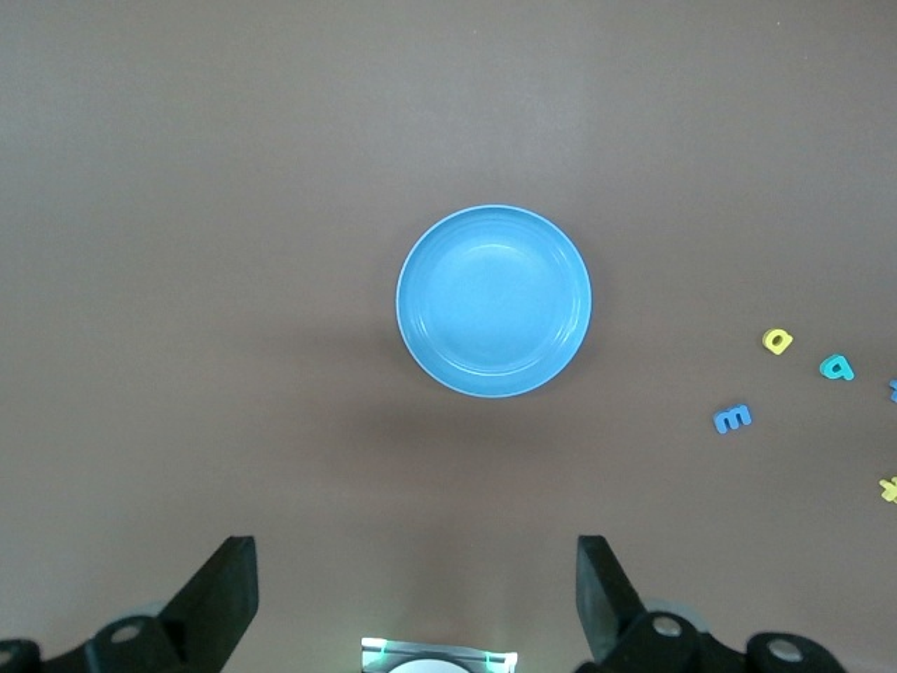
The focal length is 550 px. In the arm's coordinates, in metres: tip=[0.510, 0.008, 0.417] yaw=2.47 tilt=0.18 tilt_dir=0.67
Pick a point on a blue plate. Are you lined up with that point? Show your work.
Blue plate: pixel (494, 295)
Going straight down, the gripper lands at: (459, 297)
Offset right in the image ≈ 0.036 m
Offset up in the image ≈ 0.003 m
Image right, in the arm's axes = (cos(yaw), sin(yaw)) = (cos(2.47), sin(2.47)) = (-0.783, 0.622)
Image up, in the arm's axes = (-sin(yaw), cos(yaw)) = (-0.622, -0.783)
Move = offset right × image right + offset up × image up = 0.036 × (-0.783, 0.622) + 0.003 × (-0.622, -0.783) = (-0.030, 0.020) m
Goal = tip + move = (0.510, 0.008) + (-0.030, 0.020) = (0.480, 0.028) m
Distance to move = √((-0.030)² + 0.020²) = 0.036 m
Lined up (within 0.02 m)? 0.036 ≥ 0.02, so no
